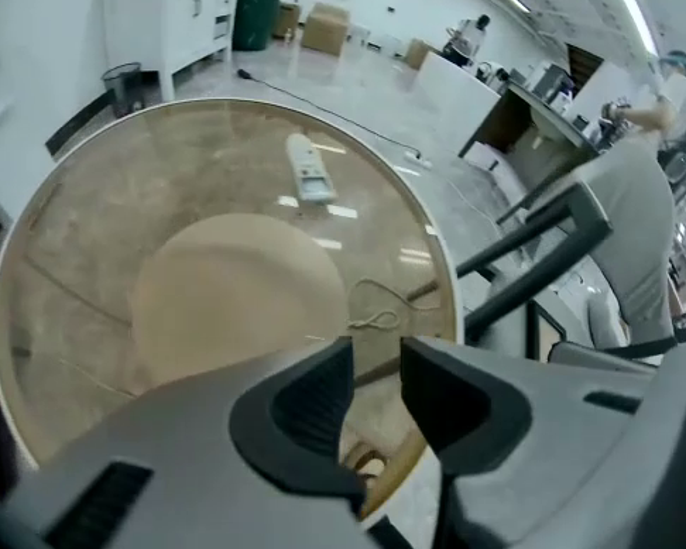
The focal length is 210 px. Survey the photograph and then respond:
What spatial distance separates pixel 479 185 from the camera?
1.324 meters

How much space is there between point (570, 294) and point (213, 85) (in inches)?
118.90

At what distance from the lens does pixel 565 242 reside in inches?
6.06

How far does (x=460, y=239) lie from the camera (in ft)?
3.220

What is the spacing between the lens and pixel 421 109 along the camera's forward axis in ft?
5.896

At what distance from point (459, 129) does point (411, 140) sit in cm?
121.1

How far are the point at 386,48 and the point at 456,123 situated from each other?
149.33 inches

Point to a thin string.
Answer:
(360, 323)

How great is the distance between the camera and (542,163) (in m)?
1.048

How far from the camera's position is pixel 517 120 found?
1058 mm

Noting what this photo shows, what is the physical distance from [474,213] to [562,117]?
2.601 ft

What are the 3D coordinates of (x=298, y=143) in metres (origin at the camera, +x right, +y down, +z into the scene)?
(-0.065, -0.174, 0.254)

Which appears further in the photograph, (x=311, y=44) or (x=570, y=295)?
(x=311, y=44)

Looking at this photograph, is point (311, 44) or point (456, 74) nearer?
point (456, 74)

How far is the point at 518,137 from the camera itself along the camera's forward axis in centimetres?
118.9

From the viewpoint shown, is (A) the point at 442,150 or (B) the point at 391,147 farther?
(A) the point at 442,150

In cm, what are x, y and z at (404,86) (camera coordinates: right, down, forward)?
(76.4, -252.3, 211.9)

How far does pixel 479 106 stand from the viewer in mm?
1633
